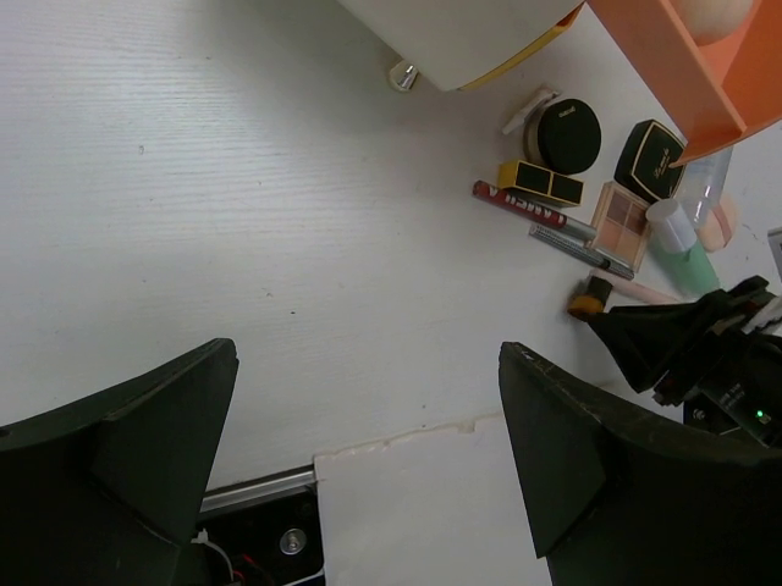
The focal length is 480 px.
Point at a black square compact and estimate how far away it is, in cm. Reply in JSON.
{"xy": [650, 158], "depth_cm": 44.7}
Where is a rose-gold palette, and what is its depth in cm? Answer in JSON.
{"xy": [621, 224], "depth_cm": 45.5}
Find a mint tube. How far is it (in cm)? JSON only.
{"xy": [684, 254], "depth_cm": 45.7}
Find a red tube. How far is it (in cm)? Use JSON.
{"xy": [519, 204], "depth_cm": 40.3}
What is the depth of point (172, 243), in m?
0.314
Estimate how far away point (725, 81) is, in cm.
25.2
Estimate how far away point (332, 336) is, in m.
0.363
